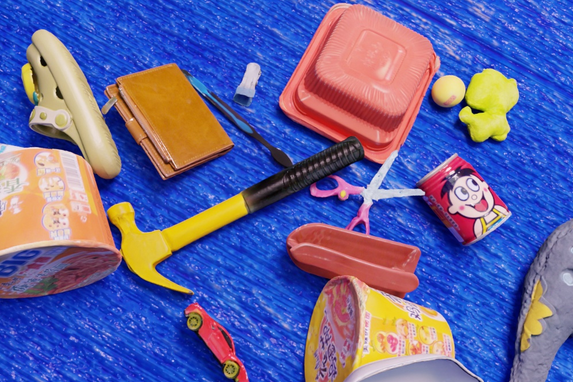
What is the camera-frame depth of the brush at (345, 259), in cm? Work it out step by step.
Edges: (286, 244), (417, 276)
True size across the view ≈ 14.9 cm
Size in the image = √((417 − 286)² + (276 − 244)²) = 135 px
Focal length ≈ 530 px
Depth = focal length × true size / size in the image = 530 × 14.9 / 135 = 58.5 cm
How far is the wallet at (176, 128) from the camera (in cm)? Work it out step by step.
Edges: (133, 73), (198, 165)
True size across the view ≈ 13.2 cm
Size in the image = √((198 − 133)² + (165 − 73)²) = 113 px
Depth = focal length × true size / size in the image = 530 × 13.2 / 113 = 61.9 cm
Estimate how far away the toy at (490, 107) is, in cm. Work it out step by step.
Edges: (485, 68), (485, 139)
True size across the view ≈ 9.2 cm
Size in the image = 139 − 68 = 71 px
Depth = focal length × true size / size in the image = 530 × 9.2 / 71 = 68.7 cm
